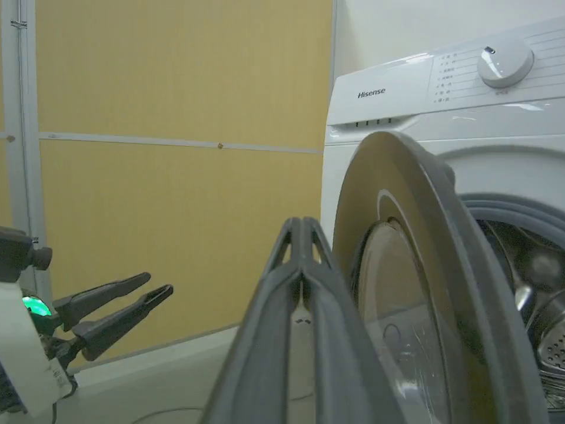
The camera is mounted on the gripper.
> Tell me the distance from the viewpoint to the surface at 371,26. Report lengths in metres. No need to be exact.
Somewhere near 1.02 m.
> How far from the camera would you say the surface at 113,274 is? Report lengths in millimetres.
Looks like 876 mm.
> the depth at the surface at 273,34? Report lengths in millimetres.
The surface at 273,34 sits about 1004 mm away.
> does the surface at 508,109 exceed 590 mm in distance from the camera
No.
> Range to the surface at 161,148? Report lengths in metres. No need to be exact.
Roughly 0.89 m from the viewpoint.
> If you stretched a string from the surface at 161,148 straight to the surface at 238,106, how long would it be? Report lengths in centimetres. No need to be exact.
Roughly 29 cm.
